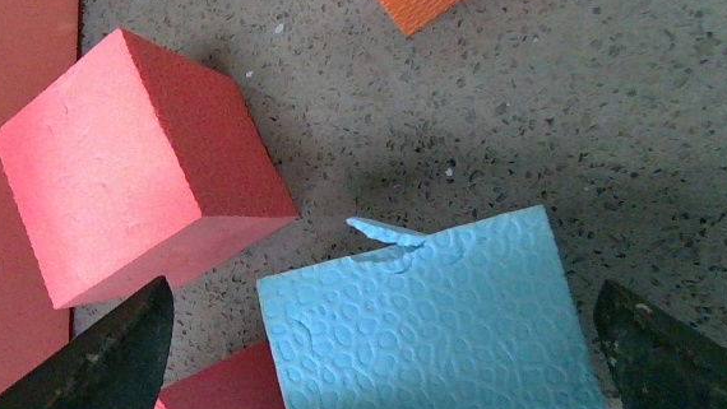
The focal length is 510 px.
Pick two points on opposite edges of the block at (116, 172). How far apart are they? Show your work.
True span: about 7.8 cm
Edges: (21, 218), (246, 111)
Apparent span = sqrt((246 - 21)^2 + (218 - 111)^2) = 249 px
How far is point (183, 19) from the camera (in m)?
0.20
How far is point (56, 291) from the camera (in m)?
0.14
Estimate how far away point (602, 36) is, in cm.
14.7
